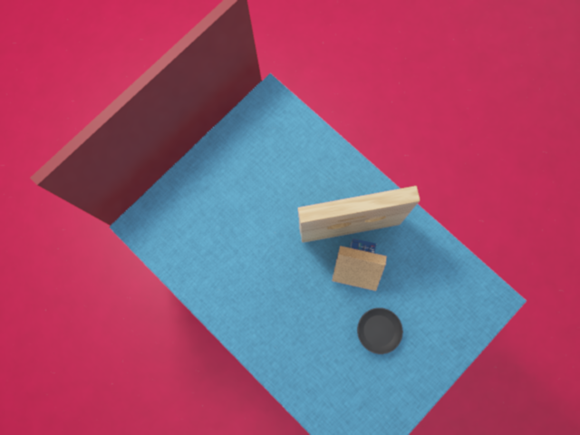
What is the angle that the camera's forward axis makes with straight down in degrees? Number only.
12
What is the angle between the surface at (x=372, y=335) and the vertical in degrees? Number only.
90
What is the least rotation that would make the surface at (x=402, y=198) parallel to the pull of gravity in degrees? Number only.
89
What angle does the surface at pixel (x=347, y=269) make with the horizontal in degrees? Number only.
60
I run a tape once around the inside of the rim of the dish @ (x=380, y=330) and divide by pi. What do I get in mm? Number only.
91
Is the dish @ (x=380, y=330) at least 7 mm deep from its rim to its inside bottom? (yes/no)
Yes.
